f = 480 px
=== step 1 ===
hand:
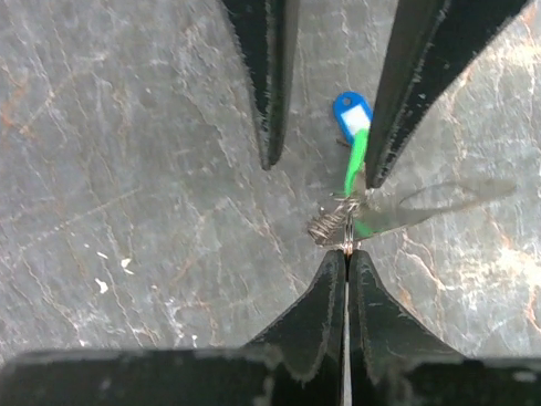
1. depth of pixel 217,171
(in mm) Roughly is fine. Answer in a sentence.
In camera coordinates, pixel 217,171 has a depth of 340 millimetres.
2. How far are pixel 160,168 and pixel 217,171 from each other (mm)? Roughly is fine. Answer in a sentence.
Pixel 217,171 lies at a distance from pixel 160,168 of about 41 millimetres.
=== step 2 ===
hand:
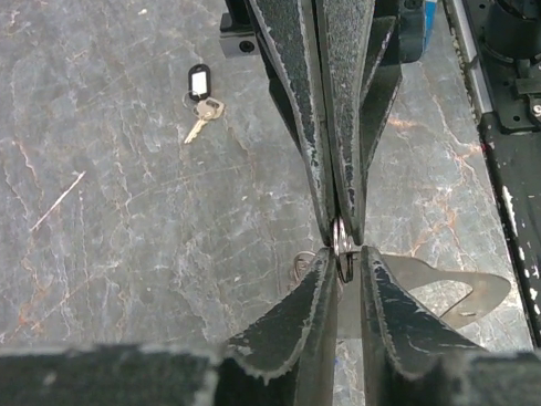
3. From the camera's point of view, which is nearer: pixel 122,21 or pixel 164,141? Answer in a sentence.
Of the two, pixel 122,21 and pixel 164,141, the one nearest the camera is pixel 164,141.
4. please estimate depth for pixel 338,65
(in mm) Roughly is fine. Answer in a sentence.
In camera coordinates, pixel 338,65 has a depth of 127 millimetres.
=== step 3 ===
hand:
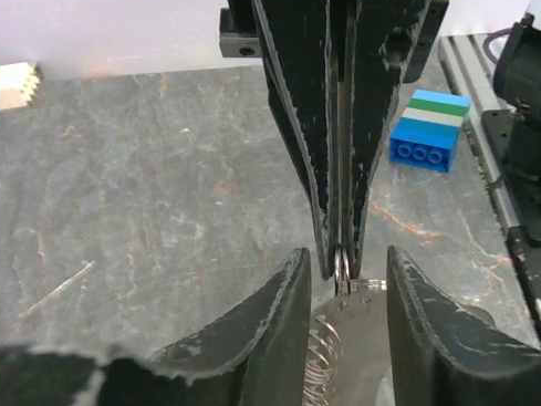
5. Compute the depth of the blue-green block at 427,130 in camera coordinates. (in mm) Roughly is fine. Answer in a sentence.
Relative to the camera, the blue-green block at 427,130 sits at a depth of 470 millimetres.
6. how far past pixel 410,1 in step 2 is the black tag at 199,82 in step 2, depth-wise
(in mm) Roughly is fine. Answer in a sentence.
The black tag at 199,82 in step 2 is more remote from the camera than pixel 410,1 in step 2 by 333 millimetres.
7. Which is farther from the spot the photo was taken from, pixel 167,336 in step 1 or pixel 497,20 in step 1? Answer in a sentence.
Out of pixel 167,336 in step 1 and pixel 497,20 in step 1, the one further from the camera is pixel 167,336 in step 1.
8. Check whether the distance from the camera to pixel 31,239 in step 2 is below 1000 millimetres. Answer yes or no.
yes
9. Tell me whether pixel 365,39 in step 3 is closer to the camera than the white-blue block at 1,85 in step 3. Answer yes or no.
yes
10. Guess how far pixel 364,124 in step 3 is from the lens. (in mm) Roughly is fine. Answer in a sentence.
Seen from the camera, pixel 364,124 in step 3 lies at a depth of 134 millimetres.
